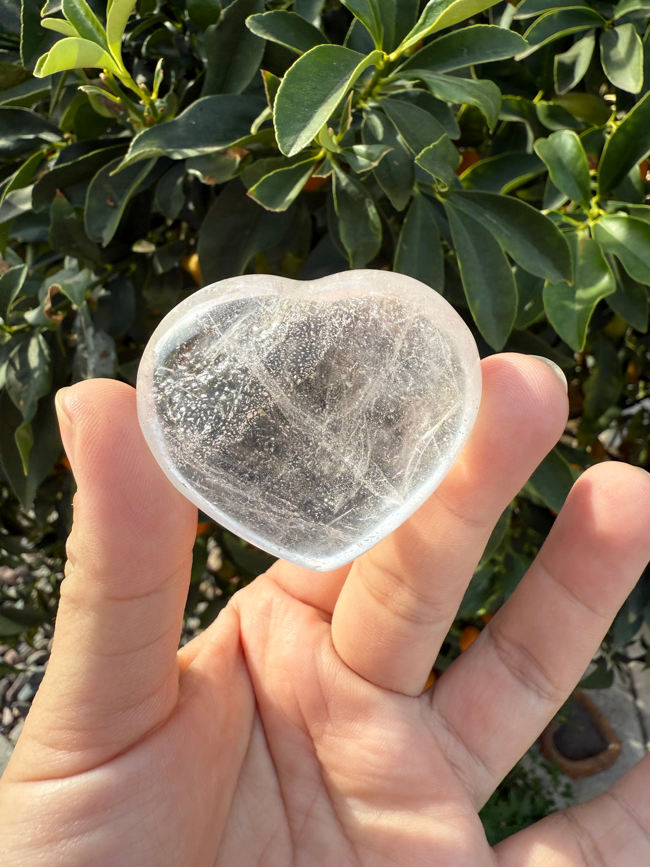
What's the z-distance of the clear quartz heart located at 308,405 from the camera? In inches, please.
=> roughly 7 in
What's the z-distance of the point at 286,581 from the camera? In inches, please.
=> roughly 8 in
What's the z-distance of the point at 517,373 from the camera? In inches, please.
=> roughly 7 in
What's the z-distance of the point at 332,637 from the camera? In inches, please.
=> roughly 8 in
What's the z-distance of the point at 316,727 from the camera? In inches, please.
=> roughly 8 in
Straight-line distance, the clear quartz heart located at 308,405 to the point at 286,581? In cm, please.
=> roughly 6 cm
